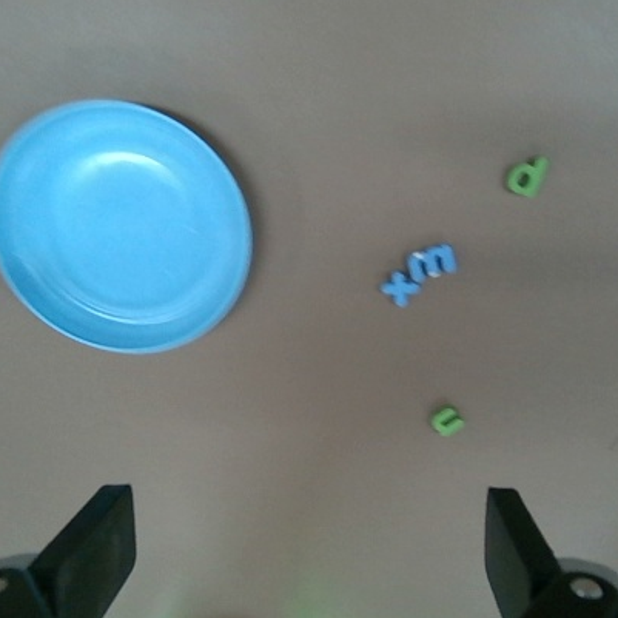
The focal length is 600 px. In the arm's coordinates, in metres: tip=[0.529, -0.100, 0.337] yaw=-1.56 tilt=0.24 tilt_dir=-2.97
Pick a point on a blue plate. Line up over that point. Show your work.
Blue plate: pixel (117, 219)
Where the gripper would land: (316, 235)
Gap right in the picture ≈ -0.158 m
Gap up in the picture ≈ 0.019 m
Picture right, in the arm's axes = (cos(yaw), sin(yaw)) = (cos(-1.56), sin(-1.56)) = (0.011, -1.000)
Picture up, in the arm's axes = (-sin(yaw), cos(yaw)) = (1.000, 0.011)
Move = gap right × picture right + gap up × picture up = -0.158 × (0.011, -1.000) + 0.019 × (1.000, 0.011) = (0.017, 0.158) m
New position = tip + move = (0.529, -0.100) + (0.017, 0.158) = (0.546, 0.058) m
Length of the move = √(0.017² + 0.158²) = 0.159 m
Already lined up (within 0.02 m)? 0.159 ≥ 0.02, so no
